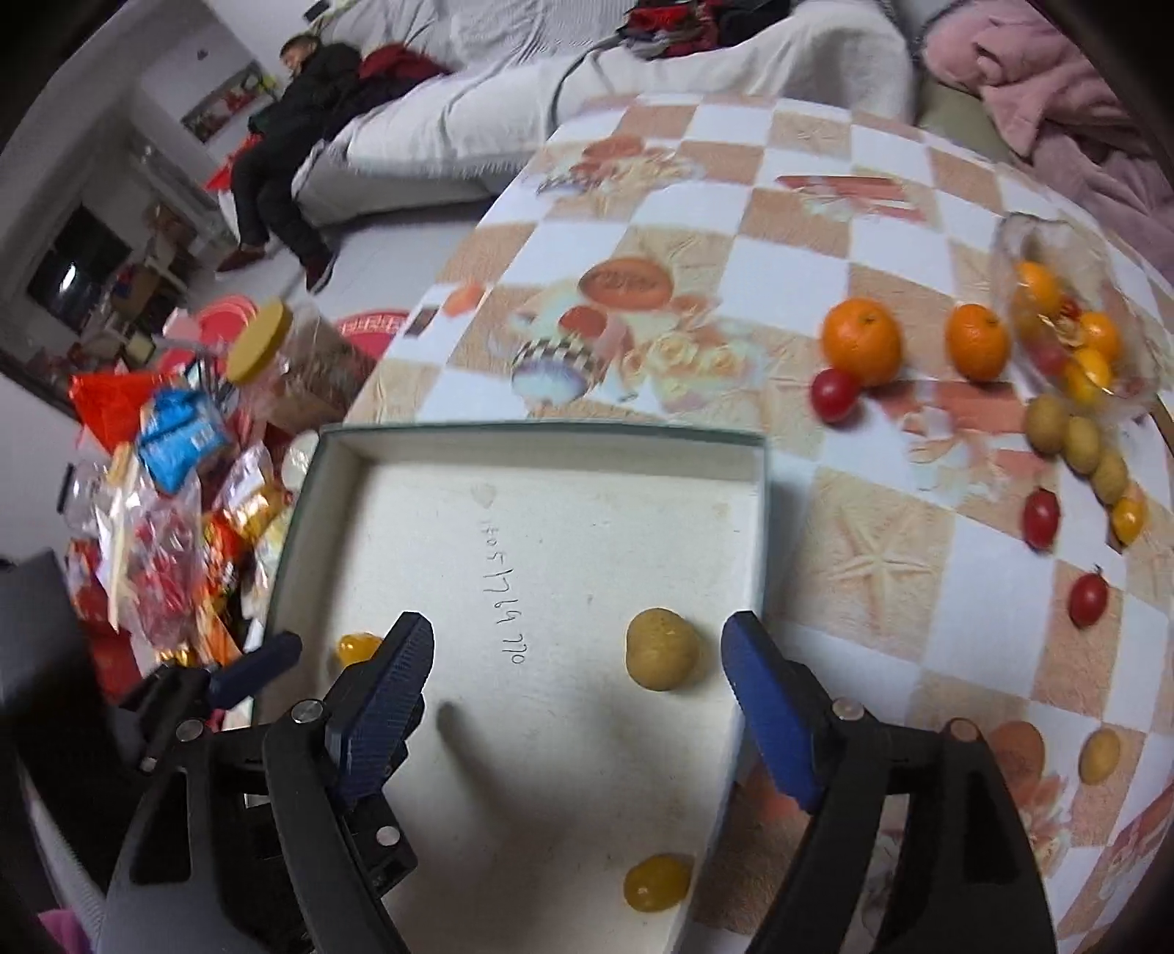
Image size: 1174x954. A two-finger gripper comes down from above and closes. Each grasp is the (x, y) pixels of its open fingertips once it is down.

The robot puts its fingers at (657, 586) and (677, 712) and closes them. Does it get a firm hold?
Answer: Yes

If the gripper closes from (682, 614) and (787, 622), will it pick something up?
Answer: No

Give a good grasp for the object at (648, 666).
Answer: [[651, 718], [677, 582]]

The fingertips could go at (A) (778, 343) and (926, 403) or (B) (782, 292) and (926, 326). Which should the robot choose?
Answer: A

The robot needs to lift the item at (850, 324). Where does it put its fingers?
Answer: [[790, 355], [916, 396]]

